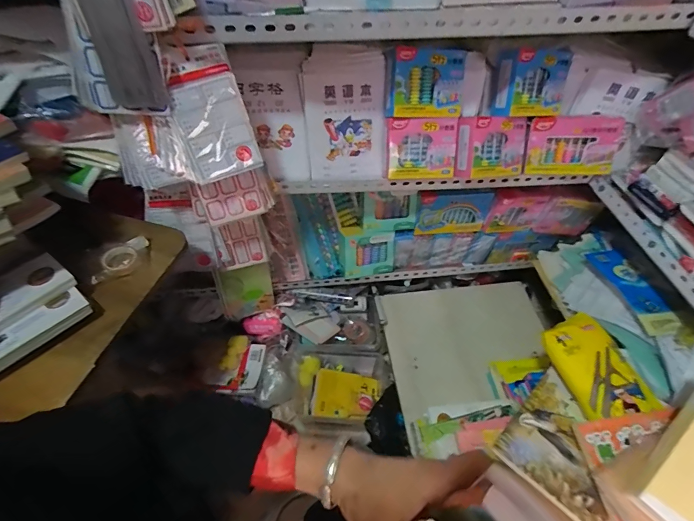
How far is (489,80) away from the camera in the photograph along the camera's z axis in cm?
70.2

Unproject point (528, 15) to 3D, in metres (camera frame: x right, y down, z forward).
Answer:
(0.251, -0.338, 0.516)

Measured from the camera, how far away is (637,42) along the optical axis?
692 millimetres

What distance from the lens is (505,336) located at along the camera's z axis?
96.4cm

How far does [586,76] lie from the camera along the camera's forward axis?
69.1cm

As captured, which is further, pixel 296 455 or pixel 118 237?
pixel 118 237

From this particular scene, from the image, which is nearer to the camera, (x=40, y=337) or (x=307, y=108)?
(x=40, y=337)

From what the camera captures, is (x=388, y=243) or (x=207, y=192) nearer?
(x=207, y=192)

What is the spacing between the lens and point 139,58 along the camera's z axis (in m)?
0.459

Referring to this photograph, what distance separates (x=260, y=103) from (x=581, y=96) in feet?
1.970

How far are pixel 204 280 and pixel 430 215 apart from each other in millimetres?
543

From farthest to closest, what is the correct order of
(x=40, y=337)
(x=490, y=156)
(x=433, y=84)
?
(x=490, y=156) → (x=433, y=84) → (x=40, y=337)

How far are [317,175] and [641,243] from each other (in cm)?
58.5

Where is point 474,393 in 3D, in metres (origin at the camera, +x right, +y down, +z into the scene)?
(0.316, 0.330, 0.925)

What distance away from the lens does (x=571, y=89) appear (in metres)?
0.709

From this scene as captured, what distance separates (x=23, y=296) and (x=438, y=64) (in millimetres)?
678

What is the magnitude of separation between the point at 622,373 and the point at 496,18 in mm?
549

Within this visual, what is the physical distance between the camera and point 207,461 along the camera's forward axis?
414mm

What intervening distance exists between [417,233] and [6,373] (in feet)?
2.437

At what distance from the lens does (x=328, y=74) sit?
2.094 feet

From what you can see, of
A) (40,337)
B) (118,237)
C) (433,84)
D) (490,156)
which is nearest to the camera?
(40,337)

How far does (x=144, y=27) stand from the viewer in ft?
1.392

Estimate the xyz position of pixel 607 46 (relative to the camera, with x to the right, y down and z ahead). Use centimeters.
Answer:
(49.5, -40.7, 71.0)
